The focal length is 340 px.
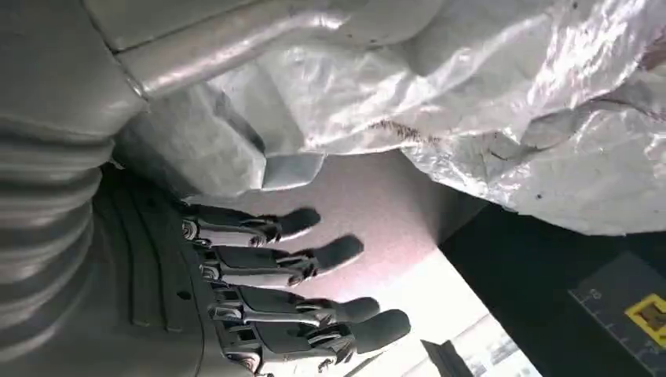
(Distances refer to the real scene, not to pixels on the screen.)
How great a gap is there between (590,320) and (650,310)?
32mm

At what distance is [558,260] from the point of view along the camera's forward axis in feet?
0.81

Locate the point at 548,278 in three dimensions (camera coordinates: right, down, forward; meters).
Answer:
(0.157, 0.064, 0.247)

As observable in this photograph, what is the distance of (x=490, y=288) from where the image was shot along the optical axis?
0.27 metres

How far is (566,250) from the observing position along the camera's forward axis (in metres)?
0.25

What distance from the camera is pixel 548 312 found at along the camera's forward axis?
240 millimetres

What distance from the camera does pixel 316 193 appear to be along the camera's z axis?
21.3 centimetres

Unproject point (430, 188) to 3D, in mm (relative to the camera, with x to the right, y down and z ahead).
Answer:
(72, -2, 252)

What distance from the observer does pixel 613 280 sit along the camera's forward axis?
8.88 inches

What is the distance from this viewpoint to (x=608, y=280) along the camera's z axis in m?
0.23

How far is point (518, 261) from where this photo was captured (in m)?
0.26

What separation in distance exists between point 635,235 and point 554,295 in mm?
66

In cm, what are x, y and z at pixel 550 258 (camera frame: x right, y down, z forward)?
(16.1, 5.0, 25.0)

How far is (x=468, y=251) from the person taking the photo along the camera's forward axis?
28.5cm
